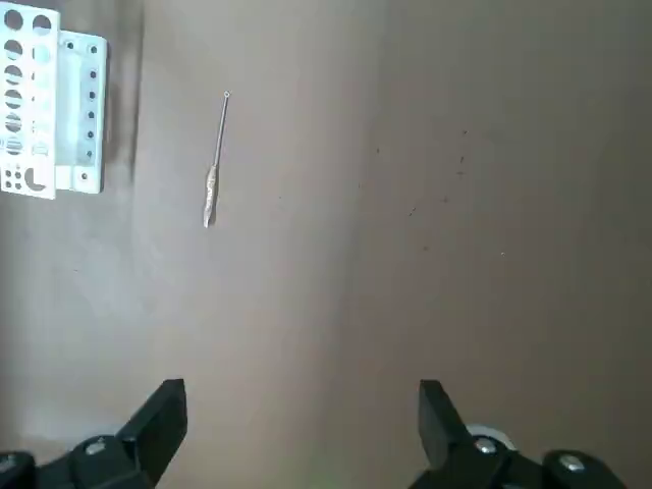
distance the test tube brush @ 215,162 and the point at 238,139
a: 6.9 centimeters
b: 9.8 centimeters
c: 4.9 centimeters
c
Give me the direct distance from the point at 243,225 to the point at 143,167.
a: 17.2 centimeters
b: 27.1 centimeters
a
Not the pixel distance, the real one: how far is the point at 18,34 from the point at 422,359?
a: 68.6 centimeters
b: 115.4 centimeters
a
